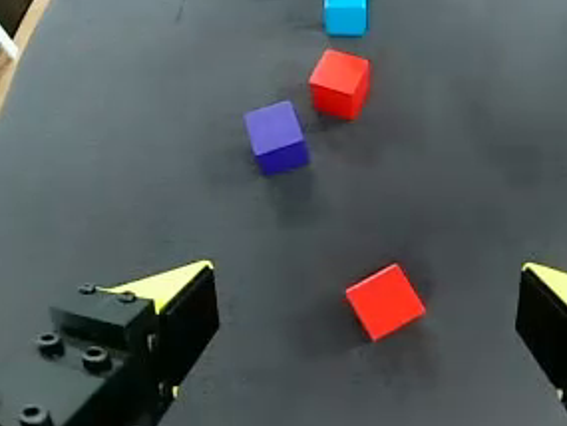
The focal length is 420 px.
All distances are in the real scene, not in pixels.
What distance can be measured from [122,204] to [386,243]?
7.00 inches

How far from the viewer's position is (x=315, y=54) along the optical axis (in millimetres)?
295

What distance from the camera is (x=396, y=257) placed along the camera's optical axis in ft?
0.78

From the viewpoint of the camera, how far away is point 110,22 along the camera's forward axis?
1.129ft

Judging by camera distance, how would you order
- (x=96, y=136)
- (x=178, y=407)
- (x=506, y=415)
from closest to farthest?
1. (x=506, y=415)
2. (x=178, y=407)
3. (x=96, y=136)

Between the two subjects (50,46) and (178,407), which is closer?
(178,407)

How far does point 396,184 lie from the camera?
25.2cm

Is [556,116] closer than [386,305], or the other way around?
[386,305]

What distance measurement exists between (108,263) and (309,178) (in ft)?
0.48

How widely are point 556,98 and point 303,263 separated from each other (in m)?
0.21

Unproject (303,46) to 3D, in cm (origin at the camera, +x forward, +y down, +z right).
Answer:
(29.8, -12.4, 1.3)

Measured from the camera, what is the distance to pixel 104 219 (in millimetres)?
278

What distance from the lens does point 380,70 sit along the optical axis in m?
0.28

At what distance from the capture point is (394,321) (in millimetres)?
201

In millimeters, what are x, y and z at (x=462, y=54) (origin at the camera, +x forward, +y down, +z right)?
(274, -115, 132)

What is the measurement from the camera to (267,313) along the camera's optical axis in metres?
0.24

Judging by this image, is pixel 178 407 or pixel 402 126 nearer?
pixel 178 407

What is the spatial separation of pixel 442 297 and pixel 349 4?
207 mm

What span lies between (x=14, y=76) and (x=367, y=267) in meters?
0.37

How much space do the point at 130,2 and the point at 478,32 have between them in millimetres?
321

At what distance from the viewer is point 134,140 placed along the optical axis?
29.5cm

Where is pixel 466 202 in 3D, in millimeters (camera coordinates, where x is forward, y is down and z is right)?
(241, -4, 111)

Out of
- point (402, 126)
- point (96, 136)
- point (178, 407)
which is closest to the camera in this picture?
point (178, 407)
